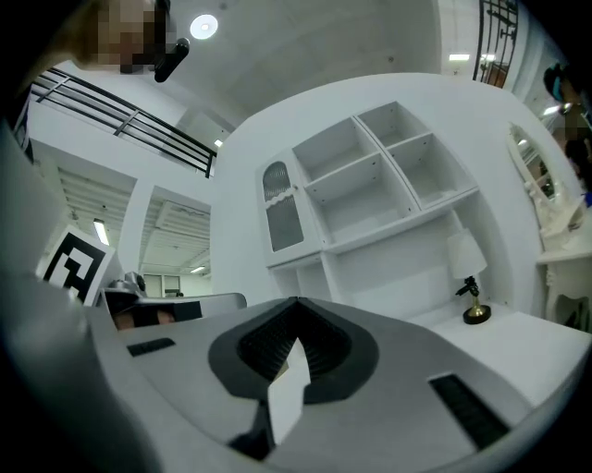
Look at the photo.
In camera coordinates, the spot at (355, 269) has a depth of 68.5cm.
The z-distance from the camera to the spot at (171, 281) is 465.2cm.
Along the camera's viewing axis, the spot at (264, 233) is 70.0cm out.
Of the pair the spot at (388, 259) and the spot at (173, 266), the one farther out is the spot at (173, 266).
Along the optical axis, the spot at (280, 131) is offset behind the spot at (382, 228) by 80.5cm.
